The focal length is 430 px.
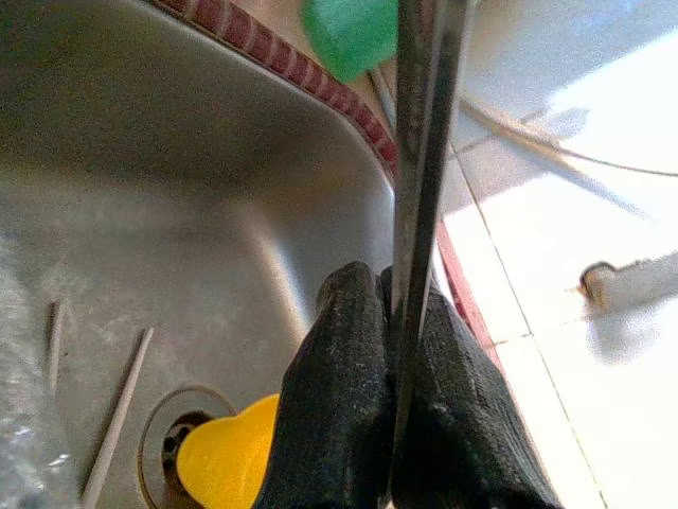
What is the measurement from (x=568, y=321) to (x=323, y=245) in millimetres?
236

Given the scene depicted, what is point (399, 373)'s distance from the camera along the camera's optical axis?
61 millimetres

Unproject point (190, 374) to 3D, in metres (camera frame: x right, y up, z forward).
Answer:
(-0.102, -0.086, 0.290)

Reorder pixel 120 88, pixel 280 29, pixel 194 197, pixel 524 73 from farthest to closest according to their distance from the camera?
pixel 524 73 > pixel 194 197 > pixel 280 29 > pixel 120 88

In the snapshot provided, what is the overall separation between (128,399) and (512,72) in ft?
1.356

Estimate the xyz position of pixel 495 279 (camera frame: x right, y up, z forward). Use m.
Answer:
(0.152, -0.029, 0.412)

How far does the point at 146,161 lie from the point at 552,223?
0.343 m

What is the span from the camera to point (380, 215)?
360 mm

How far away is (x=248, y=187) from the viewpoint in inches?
13.87

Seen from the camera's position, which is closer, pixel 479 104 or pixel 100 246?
pixel 100 246

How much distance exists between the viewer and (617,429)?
1.239 ft

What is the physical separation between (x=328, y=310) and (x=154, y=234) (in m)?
0.263

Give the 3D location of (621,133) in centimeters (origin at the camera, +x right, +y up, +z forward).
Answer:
(24.4, 10.1, 36.3)

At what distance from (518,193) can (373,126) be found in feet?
0.519

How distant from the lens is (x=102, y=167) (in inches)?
9.62

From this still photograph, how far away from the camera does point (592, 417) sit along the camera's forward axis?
38.5 centimetres

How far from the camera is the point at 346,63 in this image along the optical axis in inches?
11.22

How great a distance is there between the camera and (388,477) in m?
0.065

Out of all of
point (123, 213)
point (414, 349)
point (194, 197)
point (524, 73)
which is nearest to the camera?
point (414, 349)

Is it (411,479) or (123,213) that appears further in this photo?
(123,213)

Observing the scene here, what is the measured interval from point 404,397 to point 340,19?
268mm

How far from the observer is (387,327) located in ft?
0.227

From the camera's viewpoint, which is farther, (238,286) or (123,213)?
(238,286)
